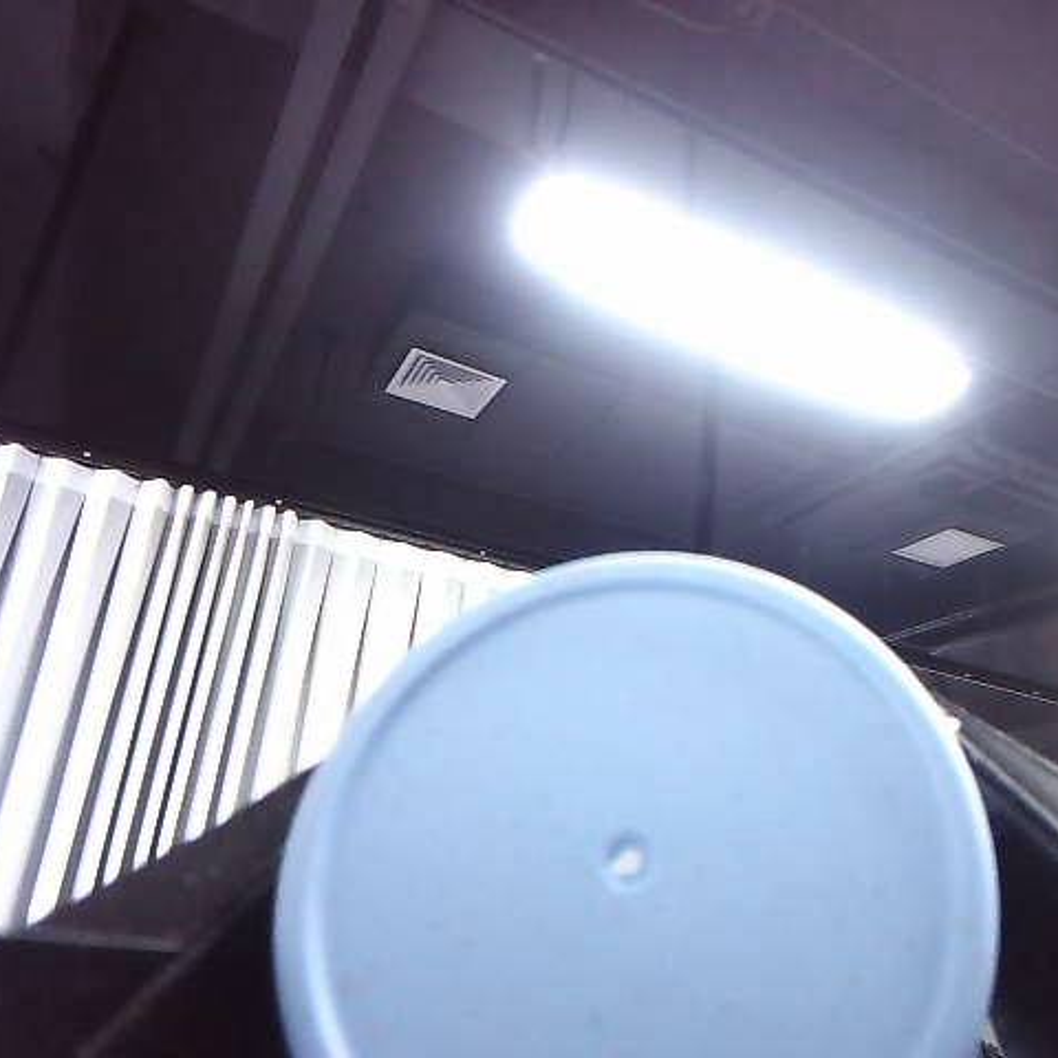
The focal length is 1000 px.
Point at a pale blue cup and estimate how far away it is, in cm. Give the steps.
Pixel: (635, 818)
Edge pixels: (300, 805), (981, 805)
Size in the image = 981 - 300 = 681 px
Actual size: about 6.7 cm
Depth = focal length * actual size / size in the image = 1000 * 6.7 / 681 = 9.8 cm
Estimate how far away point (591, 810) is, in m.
0.099
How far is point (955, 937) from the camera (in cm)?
9.4
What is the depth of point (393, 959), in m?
0.091
